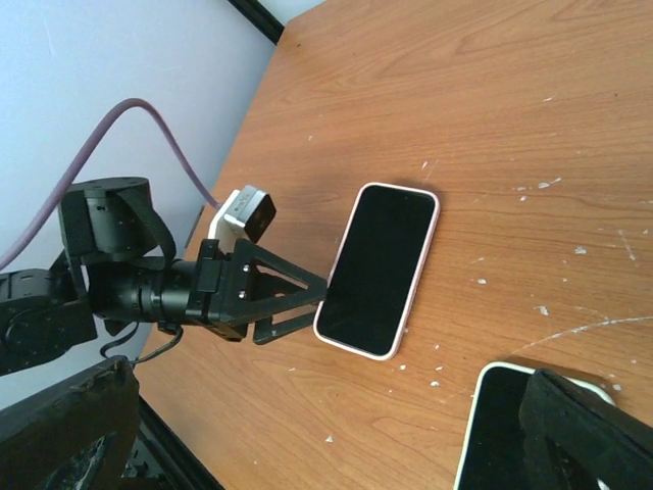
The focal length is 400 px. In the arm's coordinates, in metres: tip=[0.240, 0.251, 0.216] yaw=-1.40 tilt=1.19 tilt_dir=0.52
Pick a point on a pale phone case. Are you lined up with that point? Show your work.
Pale phone case: at (391, 186)
Spot straight below the gripper: (567, 449)
Error right in the image: about -0.082 m
Error up in the image: about 0.228 m
Image right, in the arm's axes = (cos(yaw), sin(yaw)) = (cos(-1.40), sin(-1.40)) = (0.170, -0.985)
Image up, in the arm's axes = (-sin(yaw), cos(yaw)) = (0.985, 0.170)
Move = error right * image right + error up * image up = -0.082 * (0.170, -0.985) + 0.228 * (0.985, 0.170) = (0.211, 0.120) m
Goal = tip + move = (0.240, 0.251) + (0.211, 0.120) = (0.451, 0.371) m
Length of the move = sqrt(0.211^2 + 0.120^2) = 0.243 m
Lined up (within 0.02 m)? 0.243 >= 0.02, so no
